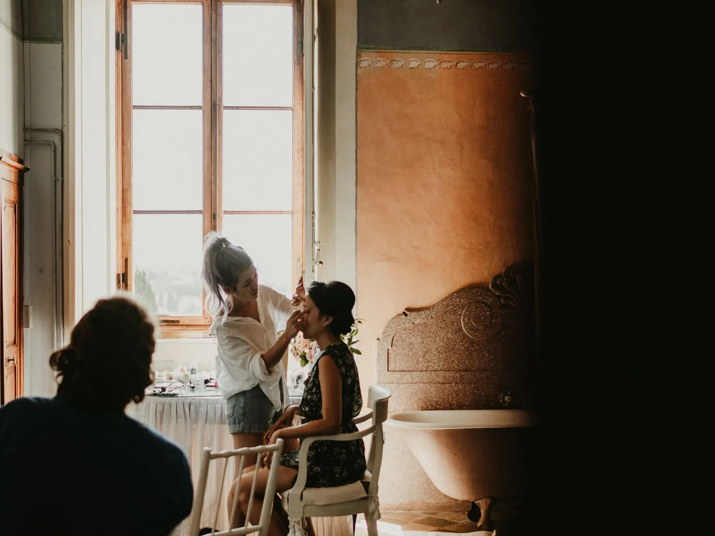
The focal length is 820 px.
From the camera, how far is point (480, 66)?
18.6 feet

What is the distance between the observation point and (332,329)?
3.66 metres

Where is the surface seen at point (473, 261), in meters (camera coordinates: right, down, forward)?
(0.78, -0.04, 5.64)

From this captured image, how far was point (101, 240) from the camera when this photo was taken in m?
5.62

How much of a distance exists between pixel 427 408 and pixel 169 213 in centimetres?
235

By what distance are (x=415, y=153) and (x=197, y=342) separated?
2046 mm

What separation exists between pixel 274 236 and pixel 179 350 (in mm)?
1094

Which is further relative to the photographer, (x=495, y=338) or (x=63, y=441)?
(x=495, y=338)

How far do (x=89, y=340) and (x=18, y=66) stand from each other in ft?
13.3

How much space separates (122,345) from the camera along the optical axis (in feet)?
5.71

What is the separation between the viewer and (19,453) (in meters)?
1.55

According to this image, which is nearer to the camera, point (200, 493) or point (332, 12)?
point (200, 493)

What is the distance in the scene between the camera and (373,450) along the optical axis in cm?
373

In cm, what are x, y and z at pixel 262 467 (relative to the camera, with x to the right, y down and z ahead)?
(-42, 89, 361)

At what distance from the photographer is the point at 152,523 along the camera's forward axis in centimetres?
165

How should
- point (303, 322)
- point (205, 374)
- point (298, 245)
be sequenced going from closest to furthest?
point (303, 322) → point (205, 374) → point (298, 245)

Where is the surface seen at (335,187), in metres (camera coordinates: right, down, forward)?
(-0.15, -0.53, 5.46)

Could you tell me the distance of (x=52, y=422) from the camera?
1583 mm

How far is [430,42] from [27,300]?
3183 mm

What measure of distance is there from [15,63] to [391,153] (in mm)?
2486

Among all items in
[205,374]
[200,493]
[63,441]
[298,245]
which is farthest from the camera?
[298,245]

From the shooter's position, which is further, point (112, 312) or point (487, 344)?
point (487, 344)

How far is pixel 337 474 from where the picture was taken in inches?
142
